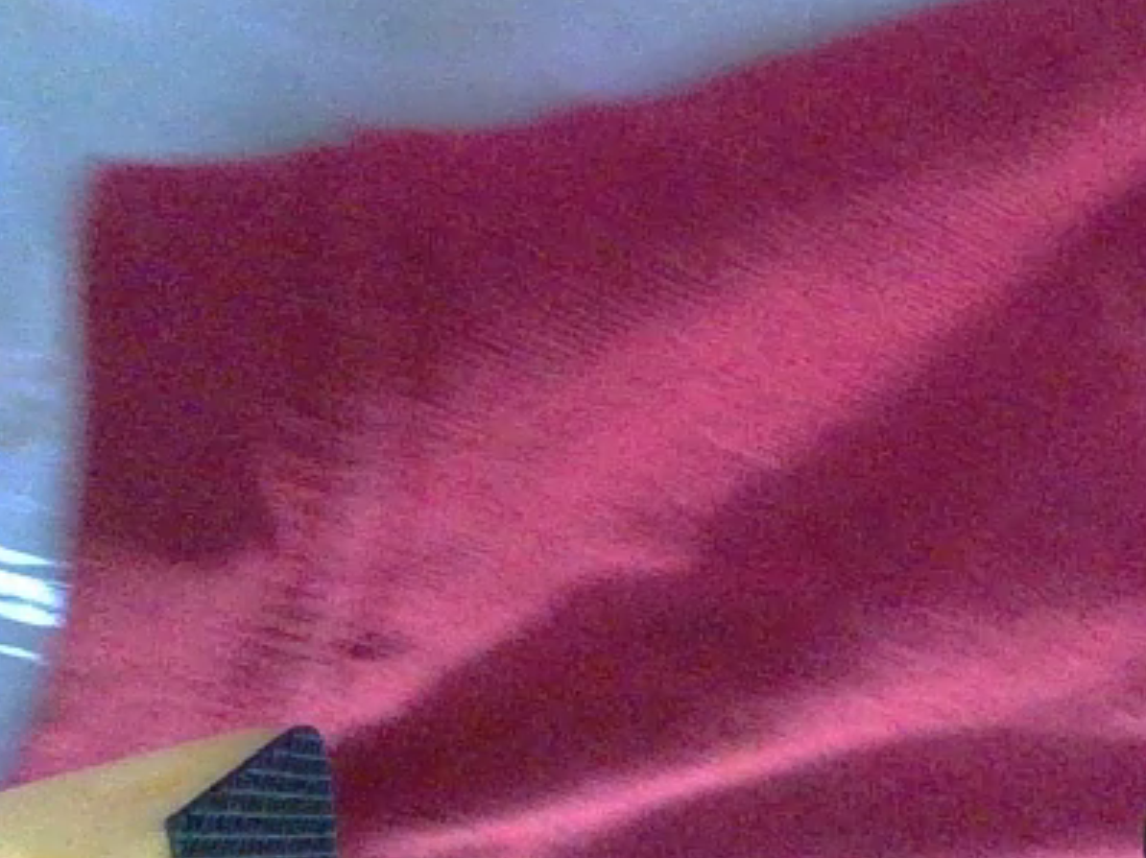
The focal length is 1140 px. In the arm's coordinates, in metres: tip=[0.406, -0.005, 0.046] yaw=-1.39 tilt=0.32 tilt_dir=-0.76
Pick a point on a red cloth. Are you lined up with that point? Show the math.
Red cloth: pixel (744, 493)
Spot straight below the gripper: (672, 568)
Gap right in the image ~ 0.008 m
Gap up in the image ~ 0.008 m
Image right, in the arm's axes = (cos(yaw), sin(yaw)) = (cos(-1.39), sin(-1.39)) = (0.180, -0.984)
Image up, in the arm's axes = (-sin(yaw), cos(yaw)) = (0.984, 0.180)
Move = gap right * image right + gap up * image up = 0.008 * (0.180, -0.984) + 0.008 * (0.984, 0.180) = (0.009, -0.006) m
Target = tip + move = (0.406, -0.005) + (0.009, -0.006) = (0.415, -0.011) m
Distance to move = sqrt(0.009**2 + (-0.006)**2) = 0.011 m
Lined up (within 0.02 m)? 0.011 < 0.02, so yes
